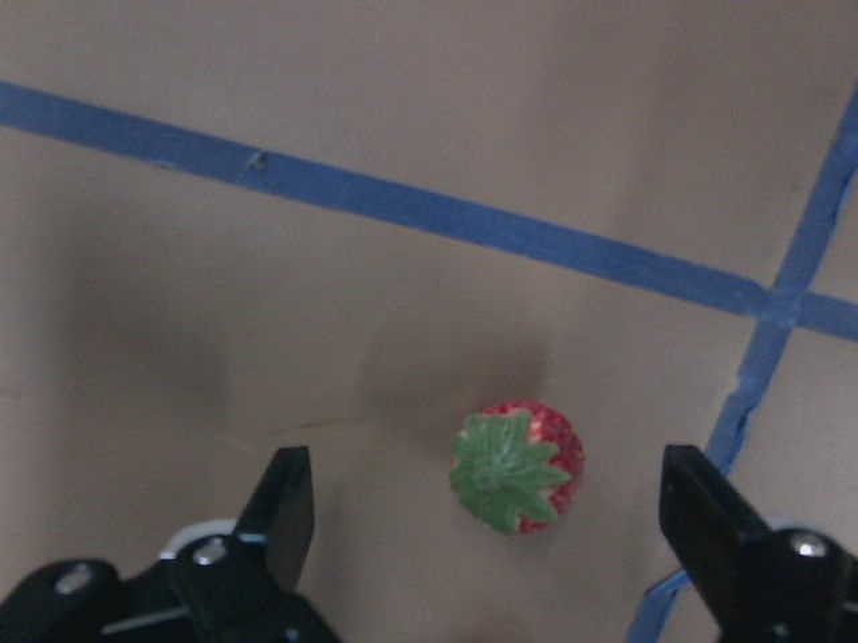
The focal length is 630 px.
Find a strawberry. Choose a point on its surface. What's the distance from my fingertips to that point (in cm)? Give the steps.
Where the fingertips would meet: at (485, 471), depth ≈ 15.9 cm
Strawberry: at (516, 476), depth ≈ 14.2 cm
Forward = object depth - fingertip depth = 14.2 - 15.9 = -1.7 cm
Right of the fingertips ≈ 0.6 cm
Down from the fingertips ≈ -0.3 cm
Straight-line distance = sqrt(forward^2 + right^2 + down^2) = sqrt((-1.7)^2 + 0.6^2 + (-0.3)^2) = 1.8 cm
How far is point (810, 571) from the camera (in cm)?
9.6
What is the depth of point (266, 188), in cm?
15.1
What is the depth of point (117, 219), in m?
0.15
